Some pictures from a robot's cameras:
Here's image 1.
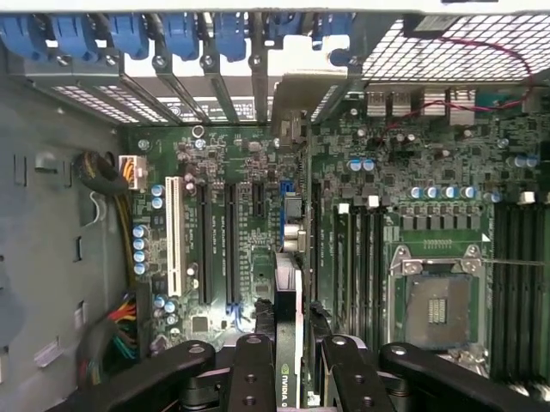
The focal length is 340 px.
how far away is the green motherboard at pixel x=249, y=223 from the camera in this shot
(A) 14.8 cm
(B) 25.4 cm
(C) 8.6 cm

(B) 25.4 cm

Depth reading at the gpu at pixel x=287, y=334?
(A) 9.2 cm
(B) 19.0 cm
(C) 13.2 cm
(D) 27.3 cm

(C) 13.2 cm

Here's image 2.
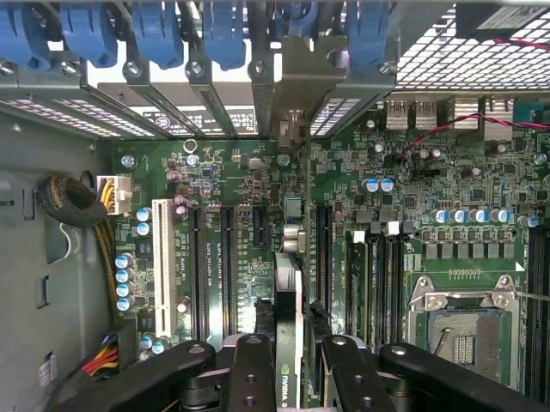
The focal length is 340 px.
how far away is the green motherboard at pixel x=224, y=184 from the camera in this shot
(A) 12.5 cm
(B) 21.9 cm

(B) 21.9 cm

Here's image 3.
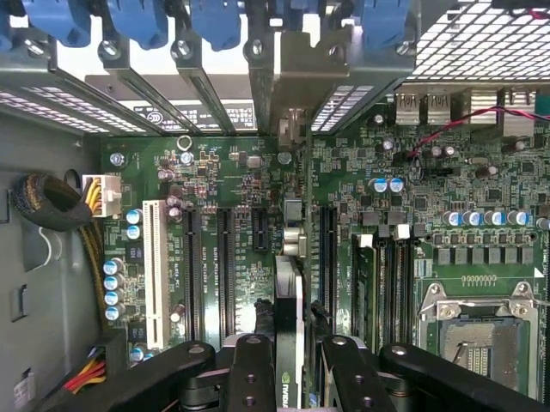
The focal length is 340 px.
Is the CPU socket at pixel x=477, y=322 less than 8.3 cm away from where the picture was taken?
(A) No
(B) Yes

(A) No

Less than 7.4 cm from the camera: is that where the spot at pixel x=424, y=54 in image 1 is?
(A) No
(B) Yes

(A) No

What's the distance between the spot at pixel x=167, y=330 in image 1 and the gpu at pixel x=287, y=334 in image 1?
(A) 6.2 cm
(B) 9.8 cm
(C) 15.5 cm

(C) 15.5 cm

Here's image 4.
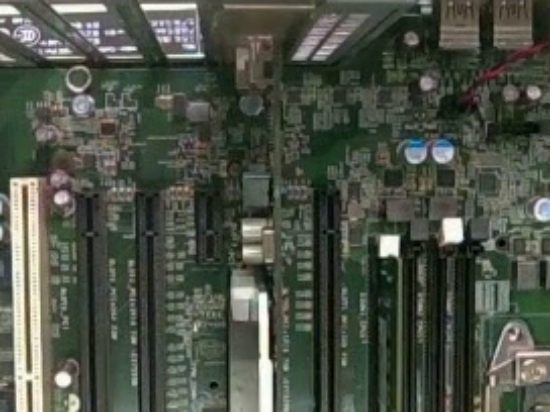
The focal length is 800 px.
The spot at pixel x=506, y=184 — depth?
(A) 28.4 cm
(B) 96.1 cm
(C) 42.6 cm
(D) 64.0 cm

(A) 28.4 cm

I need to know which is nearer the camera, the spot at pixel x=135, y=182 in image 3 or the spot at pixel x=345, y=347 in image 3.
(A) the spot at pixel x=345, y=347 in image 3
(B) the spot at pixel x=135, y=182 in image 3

(A) the spot at pixel x=345, y=347 in image 3

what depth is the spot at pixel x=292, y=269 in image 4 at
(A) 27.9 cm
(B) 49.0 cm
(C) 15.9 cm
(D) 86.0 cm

(A) 27.9 cm

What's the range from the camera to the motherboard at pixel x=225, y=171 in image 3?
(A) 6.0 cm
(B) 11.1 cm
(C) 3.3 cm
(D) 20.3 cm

(D) 20.3 cm

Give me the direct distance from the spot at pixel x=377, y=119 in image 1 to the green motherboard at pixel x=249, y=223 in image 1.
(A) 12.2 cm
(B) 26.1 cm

(A) 12.2 cm

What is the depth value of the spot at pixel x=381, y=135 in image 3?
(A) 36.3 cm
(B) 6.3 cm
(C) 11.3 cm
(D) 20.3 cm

(D) 20.3 cm

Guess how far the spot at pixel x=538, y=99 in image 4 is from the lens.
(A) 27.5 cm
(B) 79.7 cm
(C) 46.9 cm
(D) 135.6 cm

(A) 27.5 cm

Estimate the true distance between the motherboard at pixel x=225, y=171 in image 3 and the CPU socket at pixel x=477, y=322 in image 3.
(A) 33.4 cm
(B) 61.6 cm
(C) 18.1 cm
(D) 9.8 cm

(C) 18.1 cm

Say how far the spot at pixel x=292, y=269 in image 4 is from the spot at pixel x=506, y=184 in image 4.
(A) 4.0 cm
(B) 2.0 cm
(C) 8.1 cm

(C) 8.1 cm

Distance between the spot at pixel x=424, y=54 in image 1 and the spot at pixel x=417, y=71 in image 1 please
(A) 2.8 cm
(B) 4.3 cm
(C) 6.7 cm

(A) 2.8 cm

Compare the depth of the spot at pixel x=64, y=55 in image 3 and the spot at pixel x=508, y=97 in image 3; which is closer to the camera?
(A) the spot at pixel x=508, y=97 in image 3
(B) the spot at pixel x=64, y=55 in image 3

(B) the spot at pixel x=64, y=55 in image 3

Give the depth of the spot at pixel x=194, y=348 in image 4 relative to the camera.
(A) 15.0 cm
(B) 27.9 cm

(B) 27.9 cm

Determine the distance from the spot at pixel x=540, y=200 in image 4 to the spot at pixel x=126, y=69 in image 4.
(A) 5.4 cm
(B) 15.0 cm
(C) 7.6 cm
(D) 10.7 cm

(B) 15.0 cm

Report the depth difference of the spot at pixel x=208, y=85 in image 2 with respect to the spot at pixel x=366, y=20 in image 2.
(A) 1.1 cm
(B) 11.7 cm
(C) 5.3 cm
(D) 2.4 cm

(D) 2.4 cm

